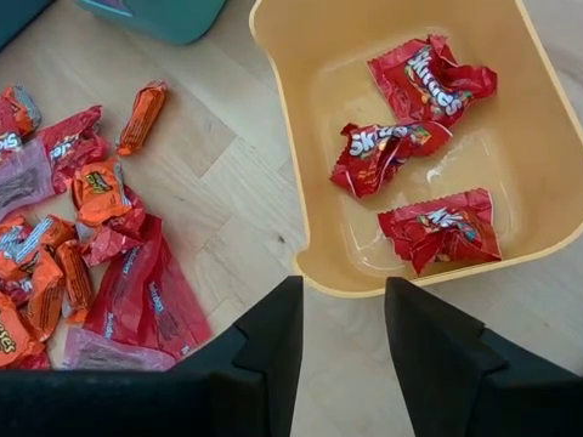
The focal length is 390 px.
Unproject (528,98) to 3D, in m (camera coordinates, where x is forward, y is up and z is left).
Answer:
(0.199, 0.063, -0.125)

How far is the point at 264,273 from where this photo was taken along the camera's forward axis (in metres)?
0.287

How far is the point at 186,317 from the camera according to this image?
0.297 meters

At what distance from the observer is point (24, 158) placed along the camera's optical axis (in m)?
0.399

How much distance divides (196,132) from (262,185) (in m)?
0.085

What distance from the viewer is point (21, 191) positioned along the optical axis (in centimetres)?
39.4

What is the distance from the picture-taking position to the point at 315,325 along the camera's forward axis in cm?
26.5

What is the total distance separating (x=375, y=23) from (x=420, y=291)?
246 mm

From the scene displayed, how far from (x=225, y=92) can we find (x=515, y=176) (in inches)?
9.36

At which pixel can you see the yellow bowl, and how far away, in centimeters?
[550,158], 19.2 centimeters

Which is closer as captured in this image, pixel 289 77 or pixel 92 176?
pixel 289 77

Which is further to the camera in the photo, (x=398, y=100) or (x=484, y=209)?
(x=398, y=100)

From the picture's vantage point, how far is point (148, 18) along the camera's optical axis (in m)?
0.325

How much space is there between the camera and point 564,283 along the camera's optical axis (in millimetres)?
219

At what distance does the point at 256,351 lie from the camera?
0.063 m

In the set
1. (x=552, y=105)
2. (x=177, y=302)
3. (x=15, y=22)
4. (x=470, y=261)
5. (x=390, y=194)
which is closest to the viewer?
(x=552, y=105)

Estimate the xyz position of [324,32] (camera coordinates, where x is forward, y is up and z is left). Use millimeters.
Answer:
(278, 133, -24)

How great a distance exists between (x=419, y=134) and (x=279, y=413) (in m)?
0.214
